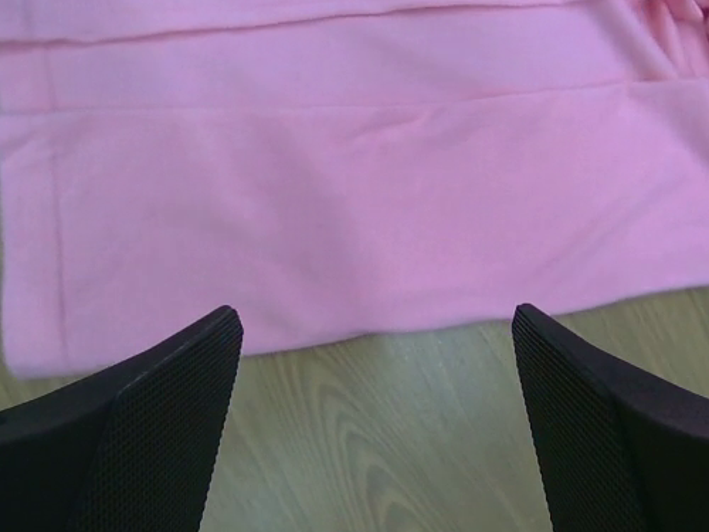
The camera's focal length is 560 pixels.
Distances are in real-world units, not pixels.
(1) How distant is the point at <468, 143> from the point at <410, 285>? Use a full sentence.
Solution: The segment joining the point at <410, 285> and the point at <468, 143> has a length of 7.6 cm.
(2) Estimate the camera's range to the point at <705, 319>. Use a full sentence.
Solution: Along the camera's viewing axis, the point at <705, 319> is 29.0 cm out.
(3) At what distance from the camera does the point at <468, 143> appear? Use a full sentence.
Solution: The point at <468, 143> lies at roughly 27.2 cm from the camera.
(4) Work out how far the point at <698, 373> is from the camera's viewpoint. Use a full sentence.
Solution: Seen from the camera, the point at <698, 373> lies at a depth of 29.1 cm.
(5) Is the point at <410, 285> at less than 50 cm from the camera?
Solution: Yes.
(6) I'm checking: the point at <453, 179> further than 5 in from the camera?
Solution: Yes.
